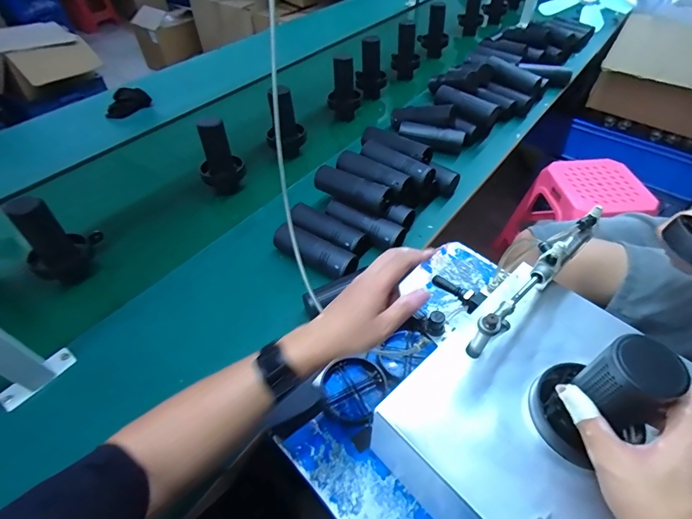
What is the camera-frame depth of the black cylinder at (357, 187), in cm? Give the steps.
Opposite edges: (314, 177), (389, 204)
True span across the line of sight ≈ 15.9 cm
Span in the image = √((389 - 314)² + (204 - 177)²) = 80 px
Focal length ≈ 370 px
Distance = focal length · true span / span in the image = 370 · 15.9 / 80 = 73.5 cm
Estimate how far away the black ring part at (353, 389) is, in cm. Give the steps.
Opposite edges: (313, 382), (386, 382)
True span across the line of sight ≈ 11.1 cm
Span in the image = 386 - 313 = 73 px
Distance = focal length · true span / span in the image = 370 · 11.1 / 73 = 56.3 cm
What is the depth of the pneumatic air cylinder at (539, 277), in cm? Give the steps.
Opposite edges: (599, 205), (466, 351)
True span across the line of sight ≈ 23.8 cm
Span in the image = √((599 - 466)² + (351 - 205)²) = 197 px
Distance = focal length · true span / span in the image = 370 · 23.8 / 197 = 44.7 cm
